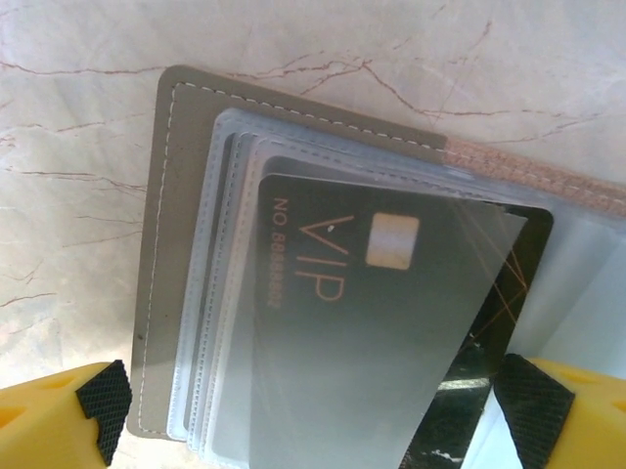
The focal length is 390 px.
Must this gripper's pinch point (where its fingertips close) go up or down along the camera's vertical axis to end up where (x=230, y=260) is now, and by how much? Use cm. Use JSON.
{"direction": "up", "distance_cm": 2.9}

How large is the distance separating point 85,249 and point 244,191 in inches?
1.84

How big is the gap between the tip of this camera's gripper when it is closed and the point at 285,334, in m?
0.013

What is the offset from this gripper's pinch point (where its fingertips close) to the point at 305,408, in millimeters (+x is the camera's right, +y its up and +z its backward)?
(-2, -12, -11)

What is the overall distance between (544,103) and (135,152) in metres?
0.088

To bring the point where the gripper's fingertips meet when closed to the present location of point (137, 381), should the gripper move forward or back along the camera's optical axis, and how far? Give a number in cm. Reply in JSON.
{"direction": "forward", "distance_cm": 1.7}

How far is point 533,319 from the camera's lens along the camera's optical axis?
3.65 inches

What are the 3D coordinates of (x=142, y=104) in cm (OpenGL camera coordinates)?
(-3.6, 2.9, -8.4)

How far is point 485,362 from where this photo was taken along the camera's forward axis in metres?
0.096

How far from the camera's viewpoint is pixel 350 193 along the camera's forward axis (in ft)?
0.279

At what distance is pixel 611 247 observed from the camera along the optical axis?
0.086 metres

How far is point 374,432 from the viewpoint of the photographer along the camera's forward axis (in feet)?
0.343

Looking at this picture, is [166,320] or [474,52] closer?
[474,52]

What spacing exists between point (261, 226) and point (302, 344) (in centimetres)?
3.2

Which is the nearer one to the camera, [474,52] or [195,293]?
[474,52]

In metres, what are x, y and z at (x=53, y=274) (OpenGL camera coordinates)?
(-0.069, -0.010, -0.103)

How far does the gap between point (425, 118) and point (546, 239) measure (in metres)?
0.039

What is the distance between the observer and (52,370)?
116mm

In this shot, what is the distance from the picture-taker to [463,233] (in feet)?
0.283

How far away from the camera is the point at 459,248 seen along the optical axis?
0.087m

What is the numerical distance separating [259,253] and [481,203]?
51 millimetres

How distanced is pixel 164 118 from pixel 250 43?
0.082 ft

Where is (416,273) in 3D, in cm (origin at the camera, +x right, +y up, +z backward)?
(2.5, -0.9, -9.0)

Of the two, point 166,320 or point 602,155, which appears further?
point 166,320

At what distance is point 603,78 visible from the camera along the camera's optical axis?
2.92 inches
